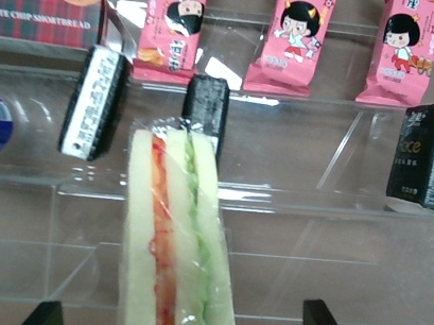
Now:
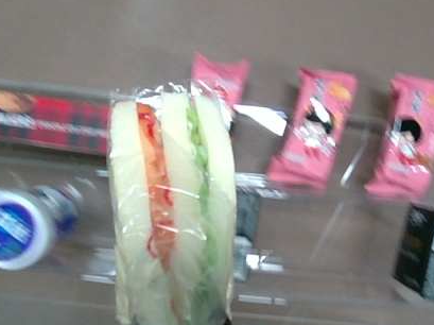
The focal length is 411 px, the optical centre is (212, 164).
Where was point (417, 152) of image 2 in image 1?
[414, 56]
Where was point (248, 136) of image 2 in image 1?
[222, 44]
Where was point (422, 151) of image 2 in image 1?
[420, 55]
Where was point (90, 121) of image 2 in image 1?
[24, 3]
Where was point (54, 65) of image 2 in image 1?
out of view
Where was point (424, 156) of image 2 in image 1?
[422, 60]
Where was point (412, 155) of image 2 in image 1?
[408, 59]
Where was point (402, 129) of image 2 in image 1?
[398, 30]
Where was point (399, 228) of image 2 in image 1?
[392, 154]
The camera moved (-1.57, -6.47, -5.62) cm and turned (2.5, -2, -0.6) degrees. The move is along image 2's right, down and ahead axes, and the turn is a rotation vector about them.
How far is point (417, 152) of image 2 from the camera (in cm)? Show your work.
In image 1: (414, 56)
Lens distortion: small
Corrected for the turn = (414, 56) rotated by (-2.5, 2, 0.6) degrees = (431, 75)
Parallax in y = 75 - 152 = -77 px
Pixels from centre = 75 - 164 = -89 px
Depth = (focal length * move down - pixels from centre * move ahead) / parallax = (411 * (-6.47) - (-89) * (-5.62)) / (-77) = (-2659.17 - 500.18) / (-77) = -3159.35 / (-77) = 41.0 cm
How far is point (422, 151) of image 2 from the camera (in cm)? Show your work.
In image 1: (420, 55)
Lens distortion: small
Corrected for the turn = (420, 55) rotated by (-2.5, 2, 0.6) degrees = (437, 74)
Parallax in y = 74 - 151 = -77 px
Pixels from centre = 74 - 164 = -90 px
Depth = (focal length * move down - pixels from centre * move ahead) / parallax = (411 * (-6.47) - (-90) * (-5.62)) / (-77) = (-2659.17 - 505.8) / (-77) = -3164.97 / (-77) = 41.1 cm
